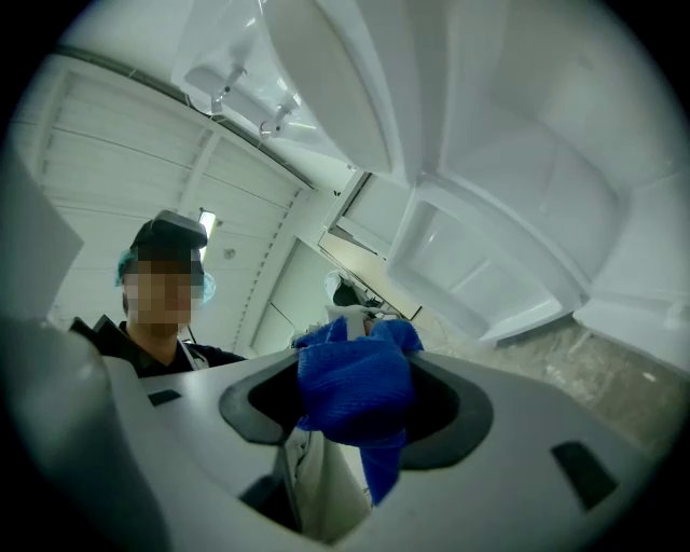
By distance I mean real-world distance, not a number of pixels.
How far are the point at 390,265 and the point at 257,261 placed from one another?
313.3 cm

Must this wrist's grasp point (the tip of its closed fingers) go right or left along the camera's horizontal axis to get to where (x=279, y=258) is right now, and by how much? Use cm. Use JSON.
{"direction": "left", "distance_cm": 130.9}

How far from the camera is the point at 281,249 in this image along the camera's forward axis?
114.58 inches

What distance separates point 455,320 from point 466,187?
0.327 meters

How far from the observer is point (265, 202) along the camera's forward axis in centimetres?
236.6

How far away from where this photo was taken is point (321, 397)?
0.068m

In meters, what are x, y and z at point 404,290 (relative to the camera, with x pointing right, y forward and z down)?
(0.148, 0.423, 0.046)

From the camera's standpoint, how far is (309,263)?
286.1 cm

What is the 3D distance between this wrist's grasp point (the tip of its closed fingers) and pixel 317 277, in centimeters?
275.1

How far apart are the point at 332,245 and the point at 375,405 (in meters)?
2.436

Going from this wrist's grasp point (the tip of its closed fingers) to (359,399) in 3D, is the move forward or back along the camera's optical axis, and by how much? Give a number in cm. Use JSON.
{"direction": "back", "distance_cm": 4.1}

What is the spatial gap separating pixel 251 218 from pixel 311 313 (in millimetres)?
1914

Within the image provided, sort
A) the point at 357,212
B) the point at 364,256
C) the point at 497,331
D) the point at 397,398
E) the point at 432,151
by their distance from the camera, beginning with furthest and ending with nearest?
the point at 364,256, the point at 357,212, the point at 497,331, the point at 432,151, the point at 397,398

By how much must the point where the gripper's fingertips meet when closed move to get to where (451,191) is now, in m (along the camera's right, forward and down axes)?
(0.149, 0.086, -0.168)

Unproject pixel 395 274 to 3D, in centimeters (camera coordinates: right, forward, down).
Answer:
(12.2, 42.7, 0.2)

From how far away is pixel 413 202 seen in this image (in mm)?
245

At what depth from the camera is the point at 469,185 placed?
0.561 ft

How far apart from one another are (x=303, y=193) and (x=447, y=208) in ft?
9.937

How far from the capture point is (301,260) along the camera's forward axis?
115.53 inches

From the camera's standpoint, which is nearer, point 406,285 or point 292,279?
point 406,285

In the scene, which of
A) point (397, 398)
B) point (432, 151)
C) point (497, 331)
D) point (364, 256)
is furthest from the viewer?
point (364, 256)

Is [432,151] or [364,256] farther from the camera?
[364,256]

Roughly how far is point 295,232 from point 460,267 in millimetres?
2850

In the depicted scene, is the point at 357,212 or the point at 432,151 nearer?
the point at 432,151

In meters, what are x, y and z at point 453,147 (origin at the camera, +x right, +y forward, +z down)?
(0.121, 0.143, -0.148)

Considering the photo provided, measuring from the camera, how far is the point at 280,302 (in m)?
3.142

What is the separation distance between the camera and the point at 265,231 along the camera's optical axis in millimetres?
2689
